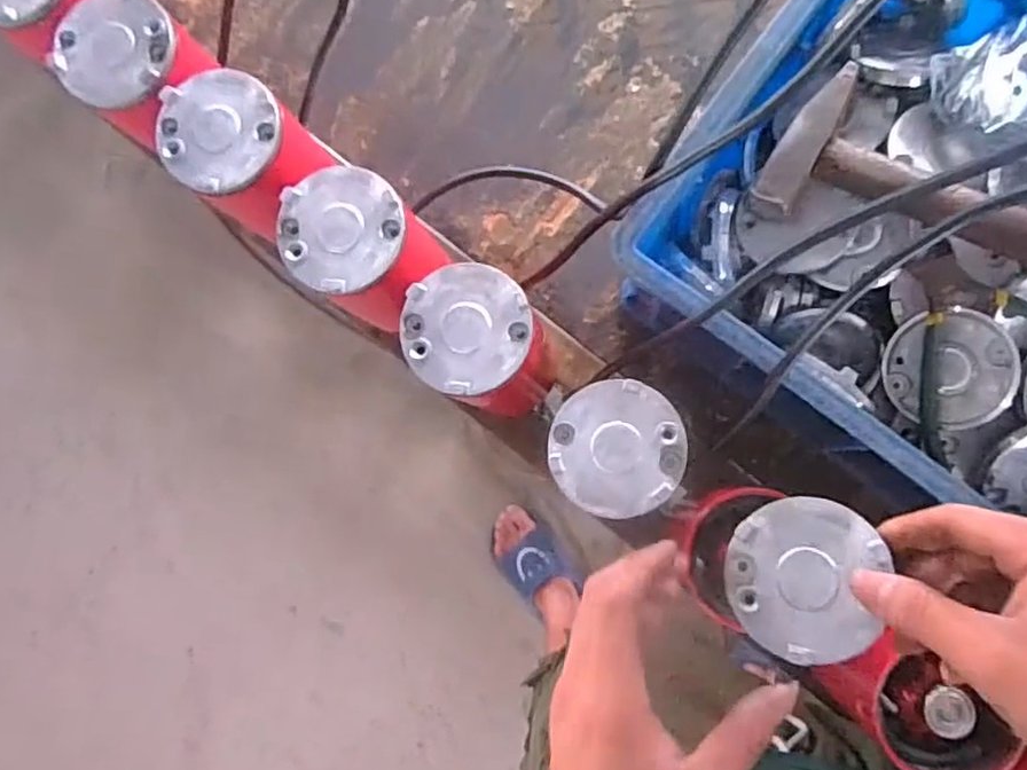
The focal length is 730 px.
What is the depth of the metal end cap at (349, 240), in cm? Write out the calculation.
Edges: (340, 165), (340, 297)
Actual span ≈ 7.7 cm
Apparent span = 297 - 165 = 132 px
Distance = focal length × actual span / apparent span = 730 × 7.7 / 132 = 42.6 cm
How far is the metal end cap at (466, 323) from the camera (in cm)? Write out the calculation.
Edges: (466, 262), (466, 399)
Actual span ≈ 7.8 cm
Apparent span = 399 - 262 = 137 px
Distance = focal length × actual span / apparent span = 730 × 7.8 / 137 = 41.6 cm
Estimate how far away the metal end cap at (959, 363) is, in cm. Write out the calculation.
Edges: (879, 371), (1021, 371)
Actual span ≈ 8.7 cm
Apparent span = 1021 - 879 = 142 px
Distance = focal length × actual span / apparent span = 730 × 8.7 / 142 = 44.7 cm
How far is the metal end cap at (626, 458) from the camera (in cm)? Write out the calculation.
Edges: (617, 377), (617, 522)
Actual span ≈ 8.0 cm
Apparent span = 522 - 377 = 145 px
Distance = focal length × actual span / apparent span = 730 × 8.0 / 145 = 40.3 cm
